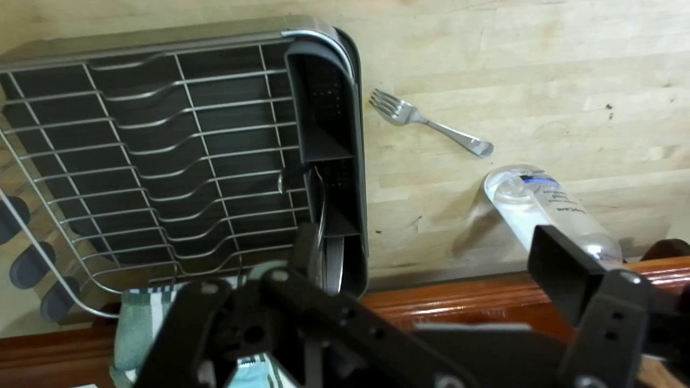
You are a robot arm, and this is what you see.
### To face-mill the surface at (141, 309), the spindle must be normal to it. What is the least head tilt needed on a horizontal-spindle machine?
~50 deg

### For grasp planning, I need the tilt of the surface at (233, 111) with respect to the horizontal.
~3 deg

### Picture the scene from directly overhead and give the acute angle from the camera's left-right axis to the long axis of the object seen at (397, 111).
~24 deg

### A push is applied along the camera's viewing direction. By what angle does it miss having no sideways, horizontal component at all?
~34 deg

